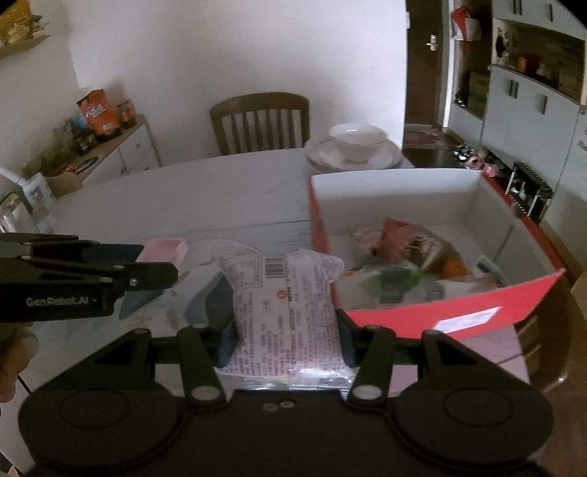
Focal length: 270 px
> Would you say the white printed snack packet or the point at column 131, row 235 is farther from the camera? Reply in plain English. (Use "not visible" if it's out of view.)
Looking at the white printed snack packet and the point at column 131, row 235, the one further back is the point at column 131, row 235.
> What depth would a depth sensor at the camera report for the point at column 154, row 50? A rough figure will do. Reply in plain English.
From the viewpoint of this photo, the point at column 154, row 50 is 90 cm away.
